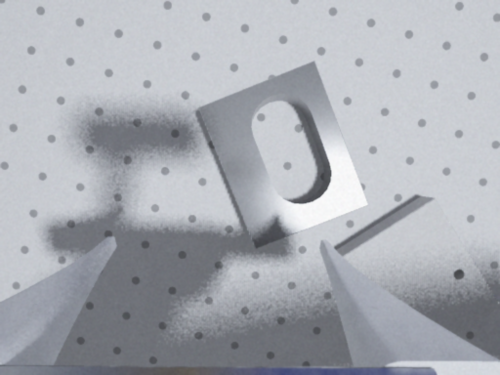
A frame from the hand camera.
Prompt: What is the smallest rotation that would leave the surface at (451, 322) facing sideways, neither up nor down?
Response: around 90 deg

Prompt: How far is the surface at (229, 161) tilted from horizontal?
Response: around 0 deg

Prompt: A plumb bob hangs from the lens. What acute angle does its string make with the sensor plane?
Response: around 87 deg

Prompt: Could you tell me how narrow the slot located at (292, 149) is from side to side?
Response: around 0.03 m

